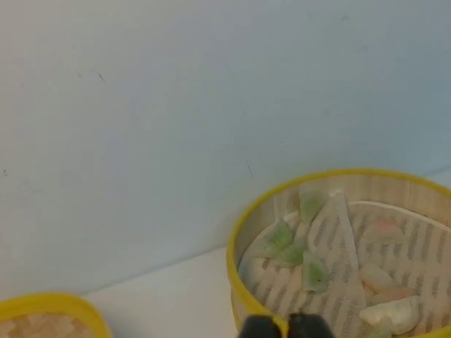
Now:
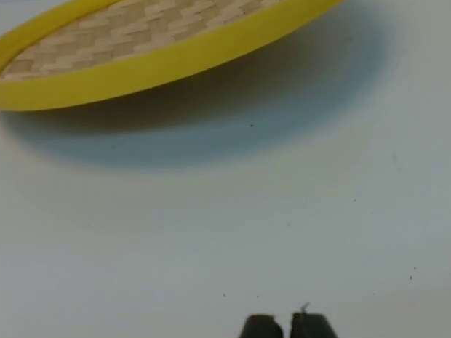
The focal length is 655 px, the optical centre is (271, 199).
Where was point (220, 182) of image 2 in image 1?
out of view
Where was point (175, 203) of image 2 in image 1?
out of view
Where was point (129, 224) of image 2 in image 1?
out of view
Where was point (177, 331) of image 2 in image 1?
out of view
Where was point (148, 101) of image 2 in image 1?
out of view
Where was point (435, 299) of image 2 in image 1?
out of view
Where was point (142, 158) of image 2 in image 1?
out of view
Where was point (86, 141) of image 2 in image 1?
out of view
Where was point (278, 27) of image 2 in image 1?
out of view
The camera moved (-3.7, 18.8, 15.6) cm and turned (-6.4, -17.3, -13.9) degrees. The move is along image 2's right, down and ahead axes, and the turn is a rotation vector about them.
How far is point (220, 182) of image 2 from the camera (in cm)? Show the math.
In image 1: out of view, so can't triangulate
Depth ~ 36.3 cm
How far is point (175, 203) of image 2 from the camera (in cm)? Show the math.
In image 1: out of view, so can't triangulate
Depth ~ 35.2 cm
